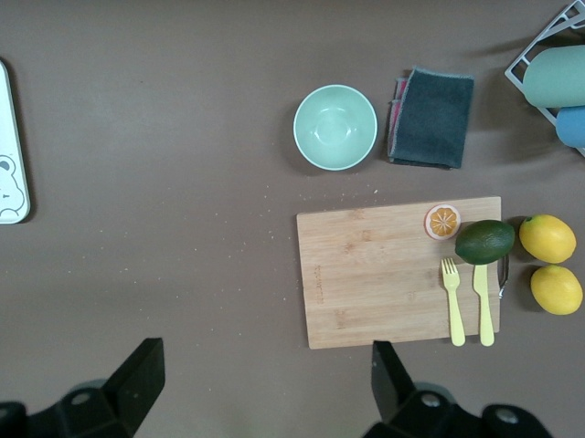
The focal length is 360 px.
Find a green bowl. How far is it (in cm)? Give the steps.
Position in the image: (335, 123)
Opposite edges: (335, 85), (335, 170)
Span in pixels = 170 − 85 = 85 px
Physical span ≈ 12.2 cm
Depth = focal length × physical span ÷ span in pixels = 360 × 12.2 ÷ 85 = 51.7 cm
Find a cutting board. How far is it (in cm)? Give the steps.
Position in the image: (372, 280)
Opposite edges: (398, 205), (410, 341)
Span in pixels = √((410 − 398)² + (341 − 205)²) = 137 px
Physical span ≈ 23.6 cm
Depth = focal length × physical span ÷ span in pixels = 360 × 23.6 ÷ 137 = 62.0 cm
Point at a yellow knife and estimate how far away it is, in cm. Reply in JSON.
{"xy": [480, 271], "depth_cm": 57.7}
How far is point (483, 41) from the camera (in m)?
0.533
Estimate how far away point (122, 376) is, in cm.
11.9
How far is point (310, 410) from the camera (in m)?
0.644
